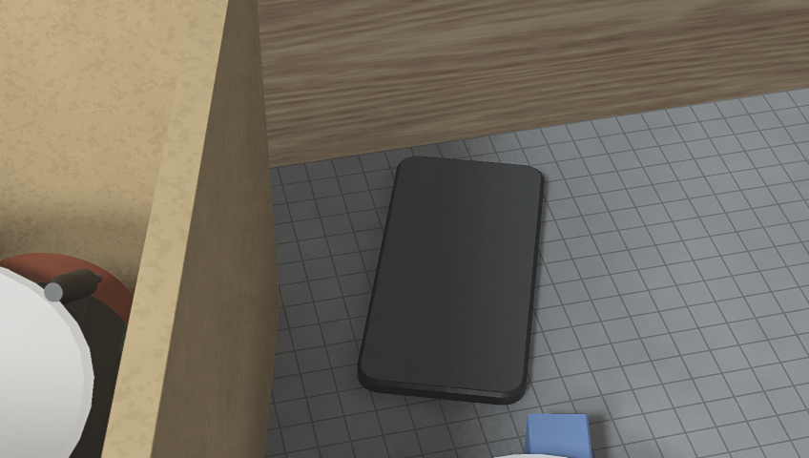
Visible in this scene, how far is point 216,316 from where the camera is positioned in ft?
1.520

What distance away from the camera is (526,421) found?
63.9 cm

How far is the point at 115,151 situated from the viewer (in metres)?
0.611

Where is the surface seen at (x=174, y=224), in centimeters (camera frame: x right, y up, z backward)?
(-6.3, 0.1, -40.6)

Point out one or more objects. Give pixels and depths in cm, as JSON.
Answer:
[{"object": "phone", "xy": [455, 282], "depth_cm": 68.8}]

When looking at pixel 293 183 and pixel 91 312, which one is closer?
pixel 91 312

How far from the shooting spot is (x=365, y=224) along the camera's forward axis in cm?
72.9

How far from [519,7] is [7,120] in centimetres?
146.7

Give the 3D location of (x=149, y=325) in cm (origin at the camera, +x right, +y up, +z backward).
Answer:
(-6.5, -2.5, -37.9)

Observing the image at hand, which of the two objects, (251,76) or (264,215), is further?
(264,215)

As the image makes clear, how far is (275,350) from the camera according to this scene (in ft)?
2.190

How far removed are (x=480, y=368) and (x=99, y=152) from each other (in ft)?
0.617

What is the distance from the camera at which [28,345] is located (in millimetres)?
488

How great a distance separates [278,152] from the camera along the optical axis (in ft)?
5.861

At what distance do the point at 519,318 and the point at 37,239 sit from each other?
21.6 centimetres

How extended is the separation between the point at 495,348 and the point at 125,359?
309 mm

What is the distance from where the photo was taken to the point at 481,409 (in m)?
0.643

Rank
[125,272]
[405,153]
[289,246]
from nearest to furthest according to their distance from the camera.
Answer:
[125,272] < [289,246] < [405,153]
